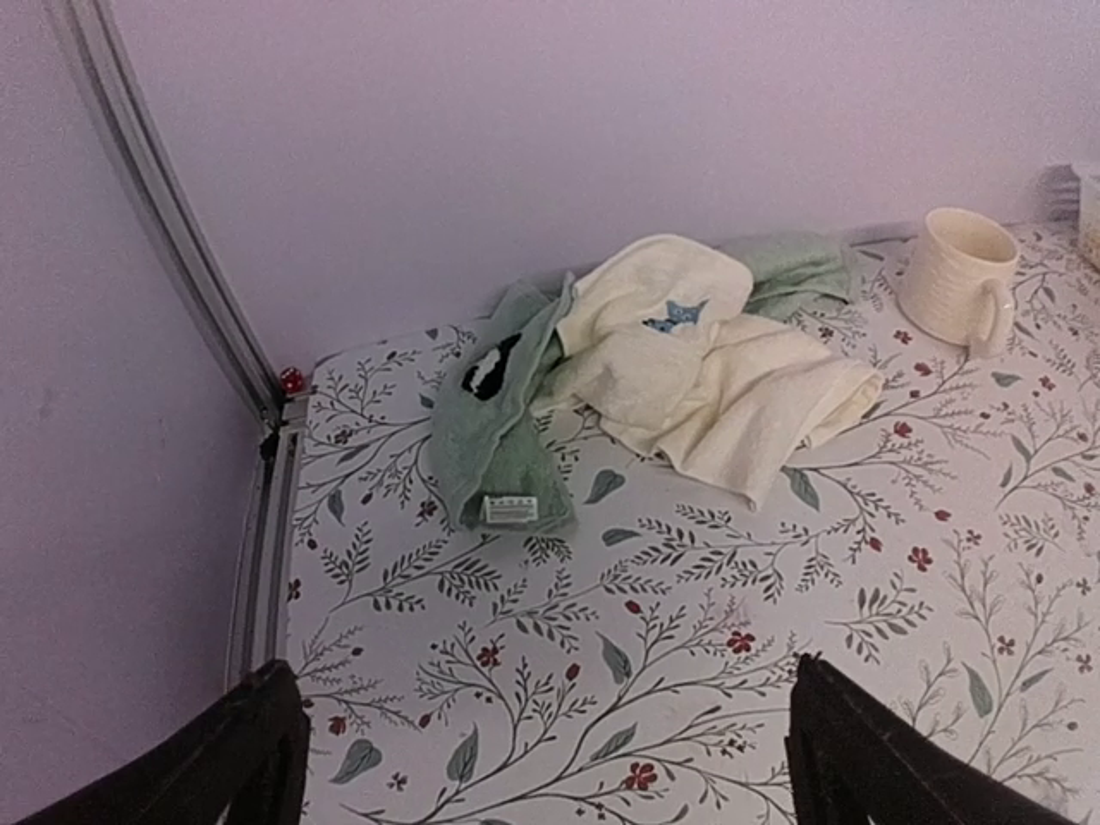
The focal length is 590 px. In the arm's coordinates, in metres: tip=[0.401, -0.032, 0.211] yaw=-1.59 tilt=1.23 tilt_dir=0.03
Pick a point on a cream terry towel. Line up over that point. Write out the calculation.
Cream terry towel: at (715, 387)
Spot straight below the gripper: (601, 807)
Gap right in the picture ≈ 0.094 m
Gap up in the picture ≈ 0.263 m
Picture right, in the arm's axes = (cos(yaw), sin(yaw)) = (cos(-1.59), sin(-1.59)) = (-0.019, -1.000)
Picture up, in the arm's axes = (-sin(yaw), cos(yaw)) = (1.000, -0.019)
Move = gap right × picture right + gap up × picture up = 0.094 × (-0.019, -1.000) + 0.263 × (1.000, -0.019) = (0.261, -0.099) m
New position = tip + move = (0.401, -0.032) + (0.261, -0.099) = (0.662, -0.131) m
Length of the move = √(0.261² + (-0.099)²) = 0.279 m
Lined up to begin with (within 0.02 m)? 0.279 ≥ 0.02, so no
